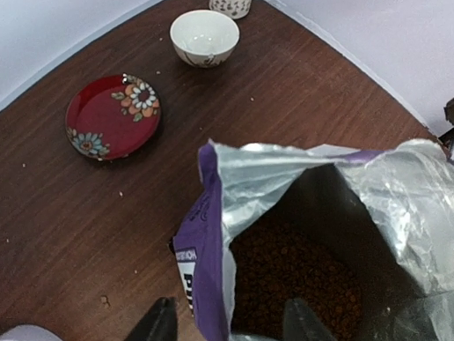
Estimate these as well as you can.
the red flowered plate at pixel <113, 115> along-axis offset from the gripper tips: 37cm
left or right from the jaws to the red flowered plate at pixel <113, 115>: left
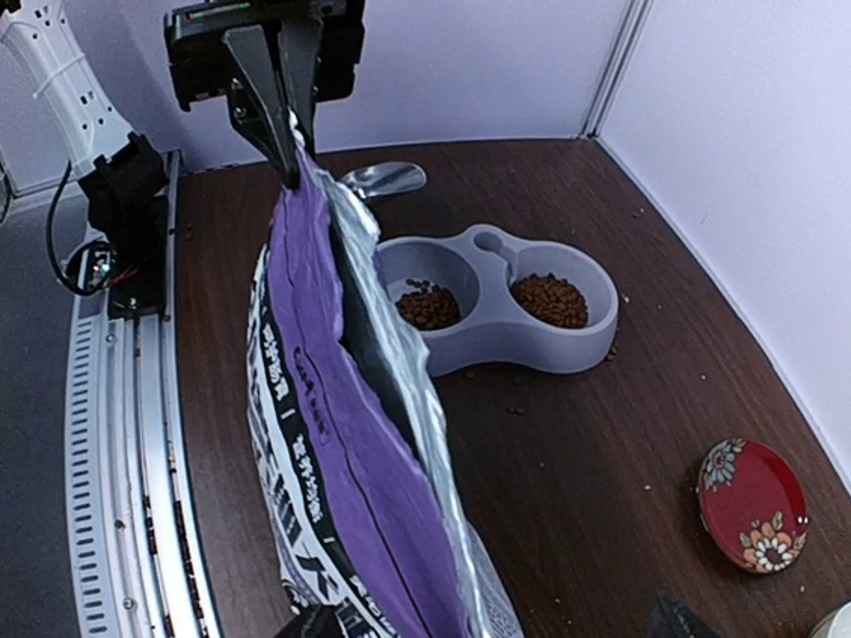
the bag at pixel <377, 543> along-axis offset from the gripper tips: 5cm
left or right from the jaws to the bag at pixel <377, 543>: left
